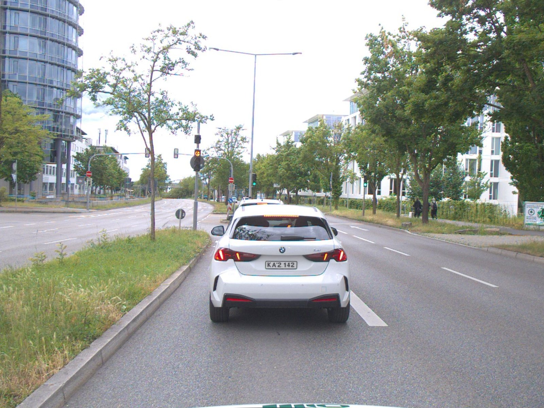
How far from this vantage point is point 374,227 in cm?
3261

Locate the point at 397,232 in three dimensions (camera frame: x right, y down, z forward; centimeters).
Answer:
(639, 138, 2781)

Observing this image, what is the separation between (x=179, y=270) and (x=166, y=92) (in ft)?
20.6

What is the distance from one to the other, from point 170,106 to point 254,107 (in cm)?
2385

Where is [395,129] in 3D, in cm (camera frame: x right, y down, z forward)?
(730, -417, 3226)

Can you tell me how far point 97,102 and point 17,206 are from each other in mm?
42699

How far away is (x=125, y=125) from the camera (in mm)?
16833

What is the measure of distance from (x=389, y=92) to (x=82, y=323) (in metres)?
27.5

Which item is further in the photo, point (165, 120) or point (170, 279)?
point (165, 120)

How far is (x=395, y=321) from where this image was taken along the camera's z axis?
7.10 meters

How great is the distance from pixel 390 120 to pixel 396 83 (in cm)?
279

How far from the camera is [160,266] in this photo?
35.4ft

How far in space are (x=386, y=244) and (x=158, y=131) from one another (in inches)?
368

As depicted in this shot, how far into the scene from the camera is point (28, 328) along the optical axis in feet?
17.0

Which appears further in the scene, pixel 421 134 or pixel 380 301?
pixel 421 134

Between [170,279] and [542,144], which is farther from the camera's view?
[542,144]

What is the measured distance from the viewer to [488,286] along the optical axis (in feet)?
33.7

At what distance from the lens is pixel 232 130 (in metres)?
77.6

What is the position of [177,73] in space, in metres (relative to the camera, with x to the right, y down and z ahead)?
(-2.78, -3.66, 16.13)

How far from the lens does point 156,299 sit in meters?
7.73

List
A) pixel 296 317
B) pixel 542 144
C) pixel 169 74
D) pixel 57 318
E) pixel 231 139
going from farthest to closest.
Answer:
pixel 231 139 → pixel 542 144 → pixel 169 74 → pixel 296 317 → pixel 57 318

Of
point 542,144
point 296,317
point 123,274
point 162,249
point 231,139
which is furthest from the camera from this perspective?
point 231,139

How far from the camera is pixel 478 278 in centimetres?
1133
